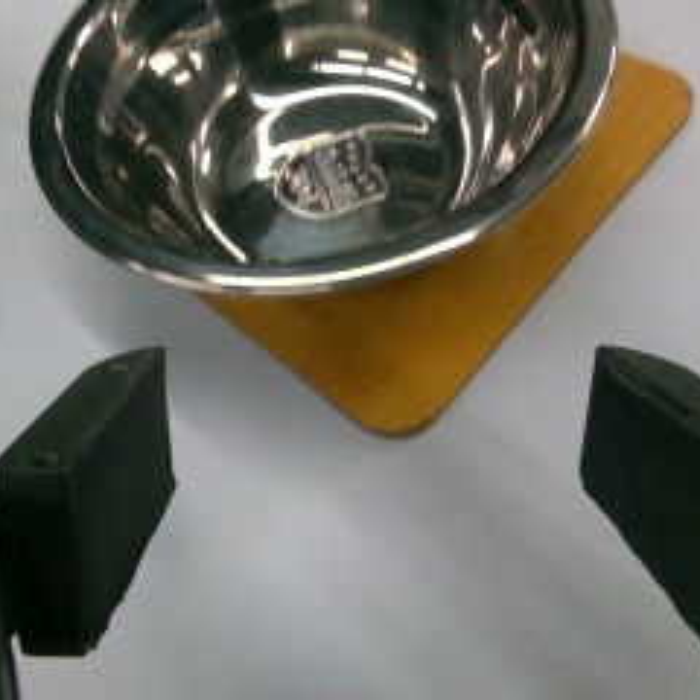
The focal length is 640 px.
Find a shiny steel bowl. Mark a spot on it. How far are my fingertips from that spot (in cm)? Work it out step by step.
Where the fingertips would meet: pixel (375, 386), depth ≈ 11.2 cm
Shiny steel bowl: pixel (287, 144), depth ≈ 19.4 cm
Ahead = object depth − fingertip depth = 19.4 − 11.2 = 8.2 cm
Right of the fingertips ≈ -2.1 cm
Down from the fingertips ≈ -6.9 cm
Total distance = √(ahead² + right² + down²) = √(8.2² + (-2.1)² + (-6.9)²) = 10.9 cm
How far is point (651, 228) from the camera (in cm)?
16.8
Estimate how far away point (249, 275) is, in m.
0.12
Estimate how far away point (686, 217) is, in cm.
16.8
